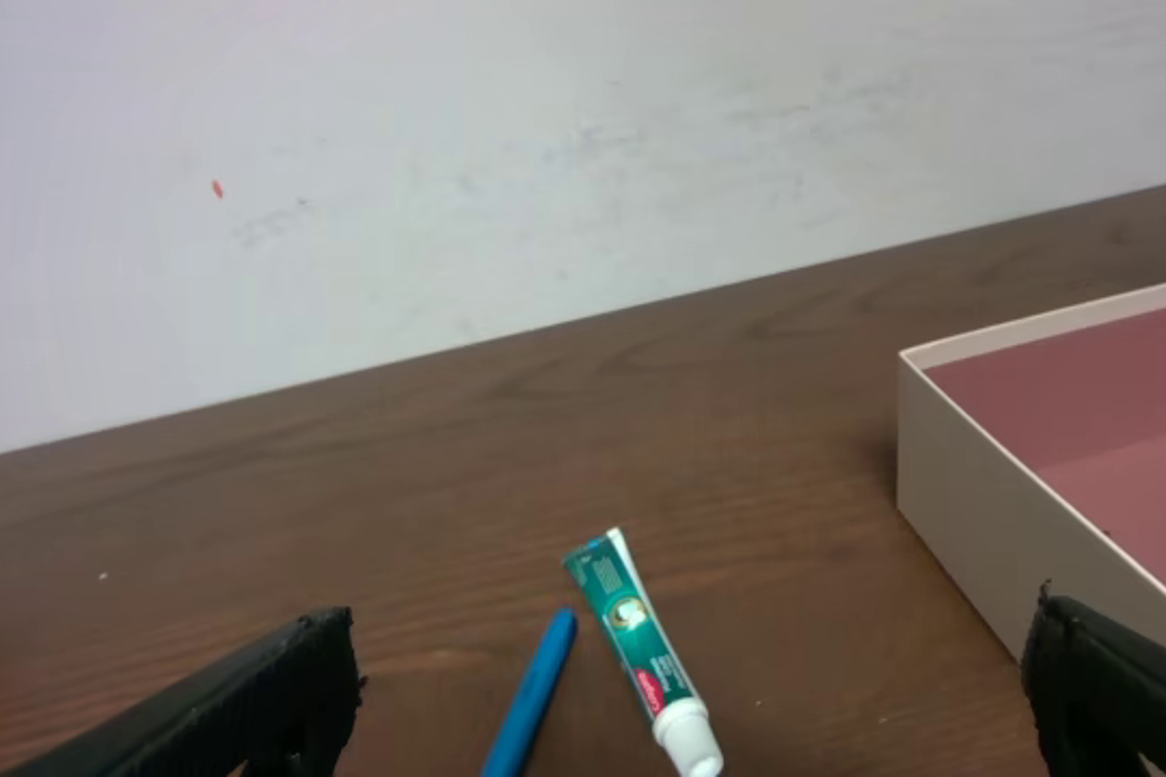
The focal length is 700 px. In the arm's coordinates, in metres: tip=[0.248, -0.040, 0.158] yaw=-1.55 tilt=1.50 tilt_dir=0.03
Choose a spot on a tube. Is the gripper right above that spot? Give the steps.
Tube: at (601, 568)
Where the gripper would land: below the image
Error right in the image ≈ -0.056 m
Error up in the image ≈ 0.179 m
Image right, in the arm's axes = (cos(yaw), sin(yaw)) = (cos(-1.55), sin(-1.55)) = (0.021, -1.000)
Image up, in the arm's axes = (-sin(yaw), cos(yaw)) = (1.000, 0.021)
Move = error right × image right + error up × image up = -0.056 × (0.021, -1.000) + 0.179 × (1.000, 0.021) = (0.178, 0.060) m
Target = tip + move = (0.248, -0.040) + (0.178, 0.060) = (0.426, 0.020) m
Length of the move = √(0.178² + 0.060²) = 0.188 m
Lined up (within 0.02 m)? 0.188 ≥ 0.02, so no
